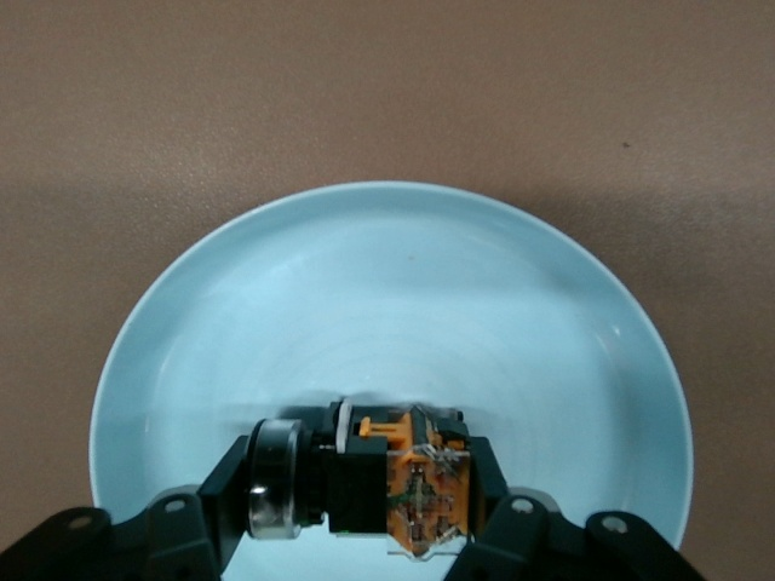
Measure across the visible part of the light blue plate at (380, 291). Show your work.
Real span ≈ 16.7 cm
Edges: (116, 343), (675, 370)
Span in pixels = sqrt((675 - 116)^2 + (370 - 343)^2) = 560 px
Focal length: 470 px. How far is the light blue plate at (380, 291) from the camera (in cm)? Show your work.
Distance = focal length * real span / span in pixels = 470 * 16.7 / 560 = 14.0 cm
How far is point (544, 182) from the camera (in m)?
0.148
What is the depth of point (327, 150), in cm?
14.9
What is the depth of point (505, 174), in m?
0.148
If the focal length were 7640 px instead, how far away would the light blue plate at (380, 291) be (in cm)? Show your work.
Distance = focal length * real span / span in pixels = 7640 * 16.7 / 560 = 227.8 cm
